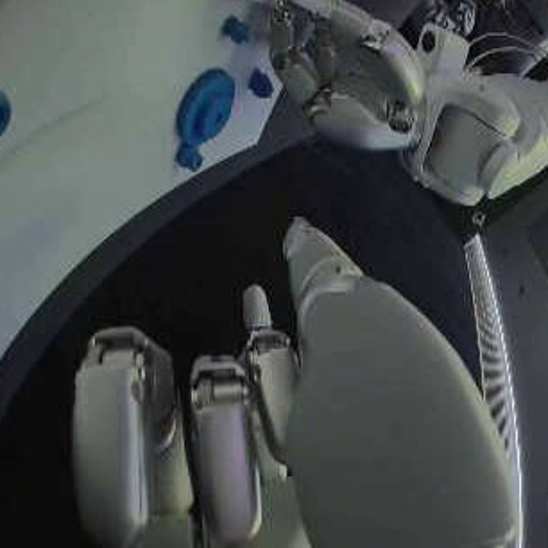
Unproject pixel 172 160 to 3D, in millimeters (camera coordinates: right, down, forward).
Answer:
(-104, -94, 234)

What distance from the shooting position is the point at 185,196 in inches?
13.02

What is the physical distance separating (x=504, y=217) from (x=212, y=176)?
297.1 centimetres

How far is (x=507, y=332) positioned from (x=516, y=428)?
2.255 feet

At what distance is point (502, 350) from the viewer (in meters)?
1.275

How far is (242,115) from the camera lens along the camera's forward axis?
291mm

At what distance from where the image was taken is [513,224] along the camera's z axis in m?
1.679

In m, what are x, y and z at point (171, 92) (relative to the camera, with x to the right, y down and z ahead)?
(-0.085, -0.117, 0.173)

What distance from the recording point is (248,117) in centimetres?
30.5

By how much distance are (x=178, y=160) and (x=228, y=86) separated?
2.92 inches

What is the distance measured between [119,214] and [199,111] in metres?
0.102

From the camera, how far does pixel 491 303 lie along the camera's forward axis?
1577 mm

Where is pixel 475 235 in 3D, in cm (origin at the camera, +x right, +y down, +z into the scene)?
(230.9, -48.2, 219.8)

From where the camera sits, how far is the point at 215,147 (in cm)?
29.1

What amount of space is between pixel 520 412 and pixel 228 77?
198.4 centimetres

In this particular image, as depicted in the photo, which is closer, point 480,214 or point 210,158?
point 210,158

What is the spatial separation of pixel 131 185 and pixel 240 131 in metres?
0.166

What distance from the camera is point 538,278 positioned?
118.5cm

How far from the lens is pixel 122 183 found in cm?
19.0
